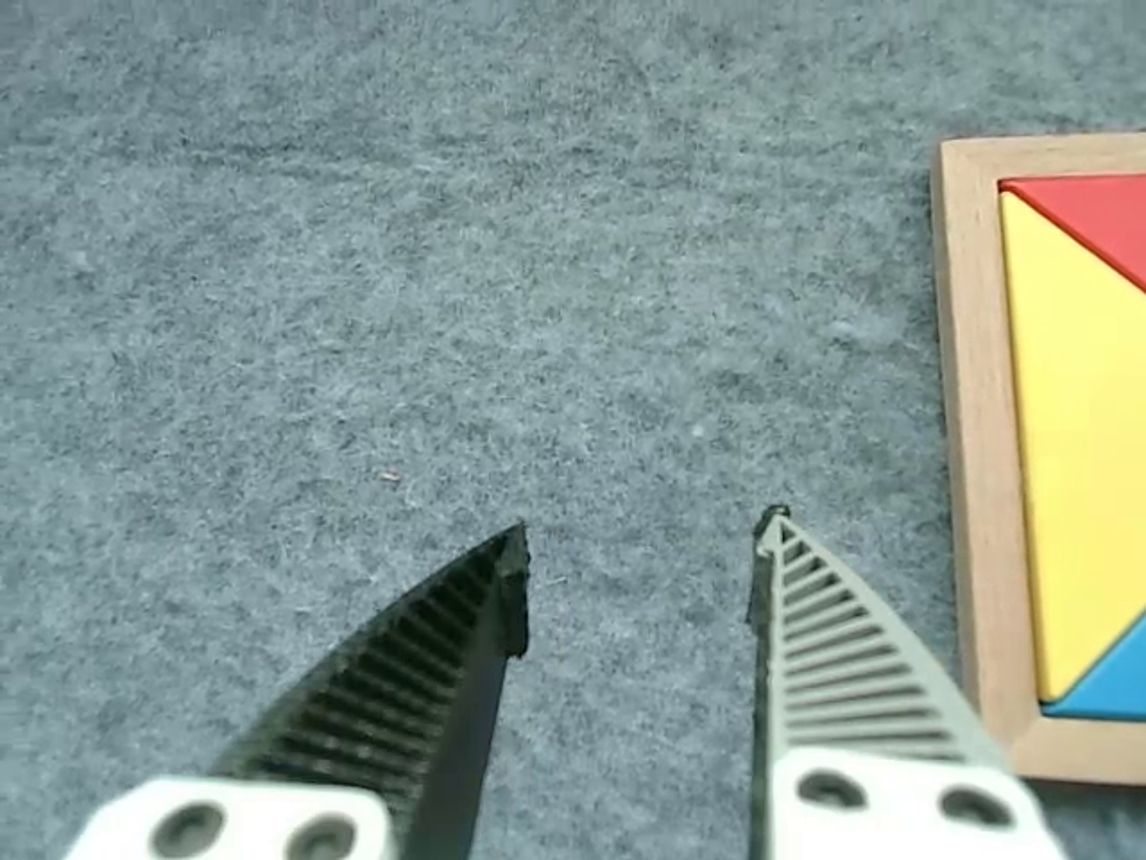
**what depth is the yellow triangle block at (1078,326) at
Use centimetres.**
15.4 centimeters

